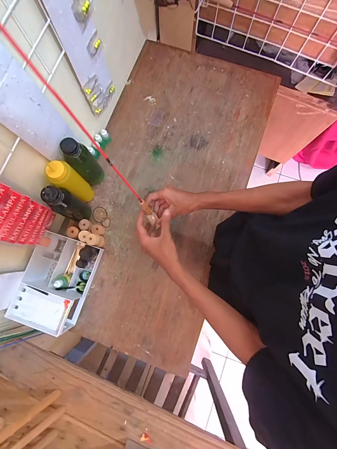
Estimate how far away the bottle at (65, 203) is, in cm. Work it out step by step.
Opposite edges: (41, 191), (90, 216)
Actual span ≈ 14.9 cm
Apparent span = √((90 − 41)² + (216 − 191)²) = 55 px
Focal length ≈ 220 px
Distance from the camera = focal length × actual span ÷ apparent span = 220 × 14.9 ÷ 55 = 59.6 cm
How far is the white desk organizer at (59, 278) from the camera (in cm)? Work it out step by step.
Opposite edges: (71, 238), (36, 330)
Actual span ≈ 27.1 cm
Apparent span = √((71 − 36)² + (330 − 238)²) = 98 px
Distance from the camera = focal length × actual span ÷ apparent span = 220 × 27.1 ÷ 98 = 60.8 cm
